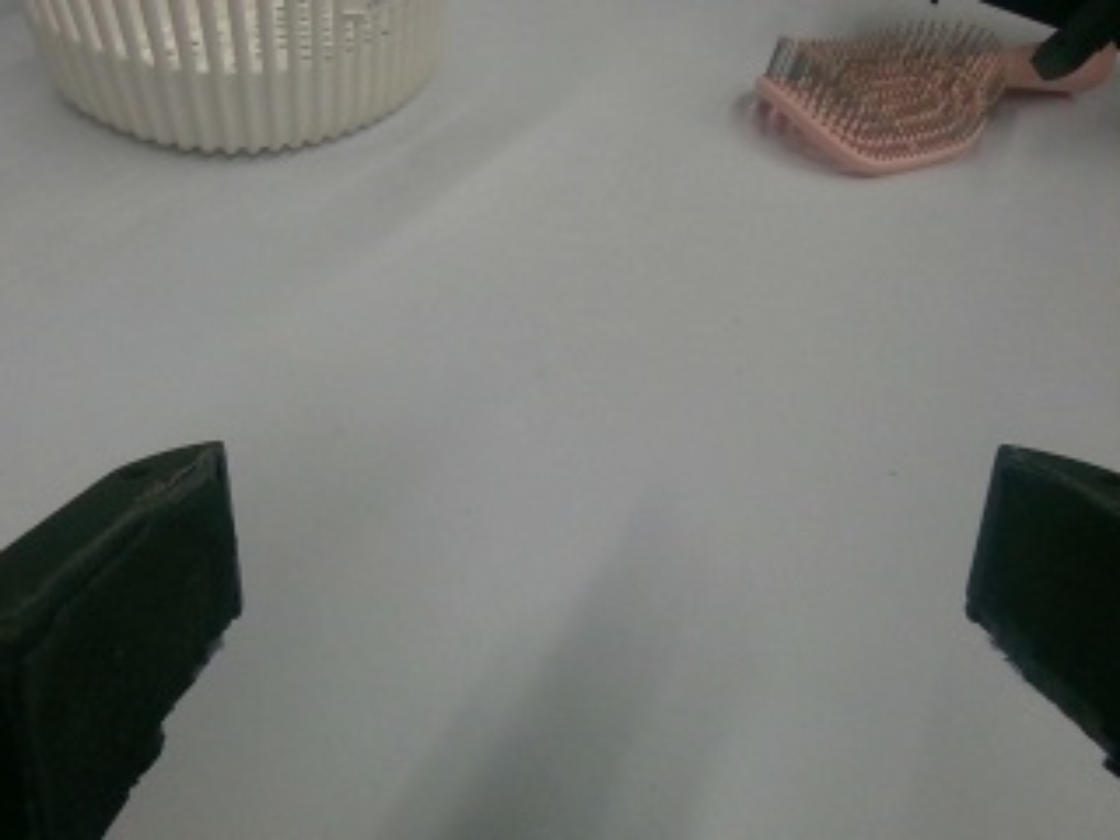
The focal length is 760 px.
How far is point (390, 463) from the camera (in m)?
0.19
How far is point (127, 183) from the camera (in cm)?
24.4
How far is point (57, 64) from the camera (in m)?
0.24
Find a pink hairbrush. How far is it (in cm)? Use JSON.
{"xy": [887, 96], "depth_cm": 35.0}
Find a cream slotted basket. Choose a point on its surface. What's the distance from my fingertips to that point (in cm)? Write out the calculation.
Where the fingertips would meet: at (600, 470), depth ~ 11.4 cm
Cream slotted basket: at (208, 75), depth ~ 23.1 cm
Forward = object depth - fingertip depth = 23.1 - 11.4 = 11.7 cm
Right of the fingertips ~ -11.0 cm
Down from the fingertips ~ -11.3 cm
Distance = sqrt(forward**2 + right**2 + down**2) = sqrt(11.7**2 + (-11.0)**2 + (-11.3)**2) = 19.6 cm
